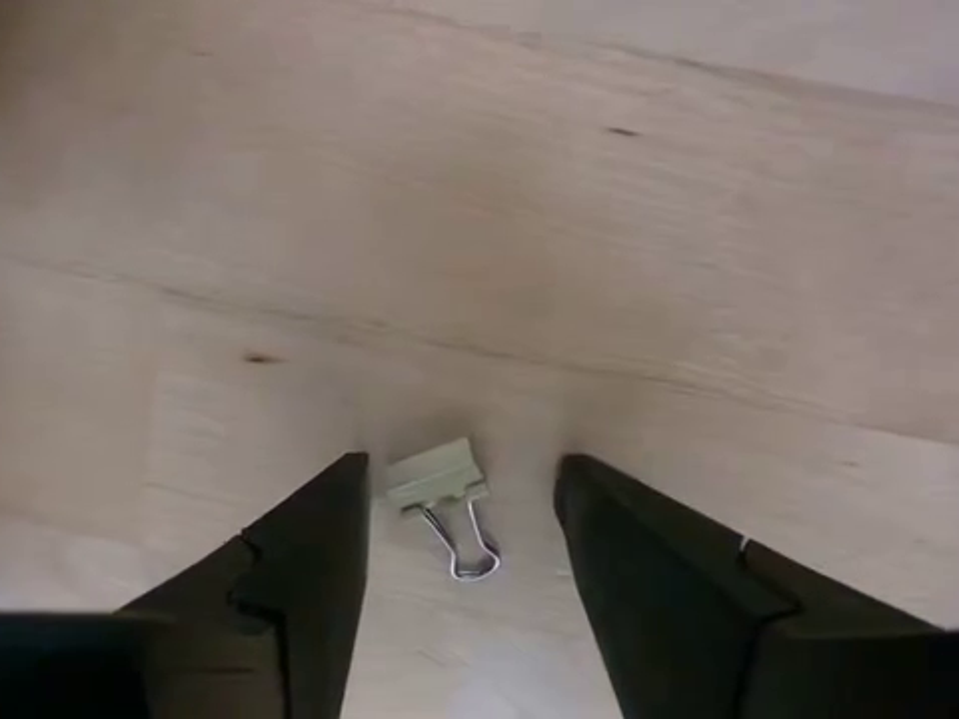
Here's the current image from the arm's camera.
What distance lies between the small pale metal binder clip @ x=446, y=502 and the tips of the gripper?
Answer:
That's about 0.4 cm.
